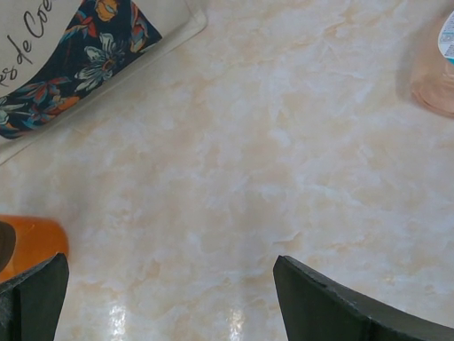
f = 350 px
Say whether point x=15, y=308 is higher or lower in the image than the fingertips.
lower
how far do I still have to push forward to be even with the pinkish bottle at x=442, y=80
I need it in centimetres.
17.9 cm
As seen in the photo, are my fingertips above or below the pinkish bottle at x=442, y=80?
below
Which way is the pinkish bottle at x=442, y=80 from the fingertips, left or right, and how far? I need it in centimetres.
right 21.4 cm
